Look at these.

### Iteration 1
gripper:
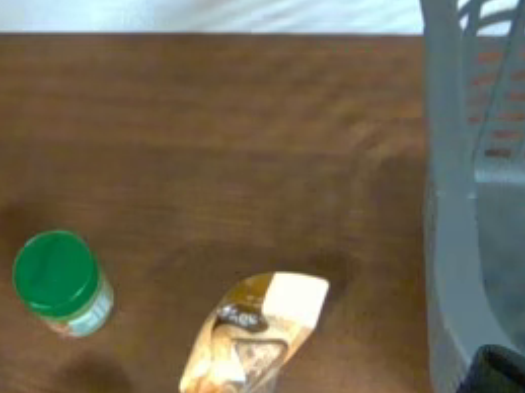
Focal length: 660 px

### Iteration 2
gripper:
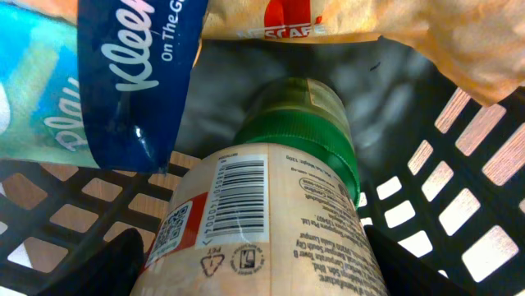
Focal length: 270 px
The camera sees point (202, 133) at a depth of 20.6 cm.
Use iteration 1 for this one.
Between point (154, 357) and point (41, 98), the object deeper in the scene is point (41, 98).
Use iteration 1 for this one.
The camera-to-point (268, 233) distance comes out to 60.8 cm.
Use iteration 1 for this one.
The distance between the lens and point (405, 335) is 56.5 cm.
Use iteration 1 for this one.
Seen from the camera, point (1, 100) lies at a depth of 68.9 cm.
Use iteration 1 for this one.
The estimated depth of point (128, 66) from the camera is 70.6 cm.
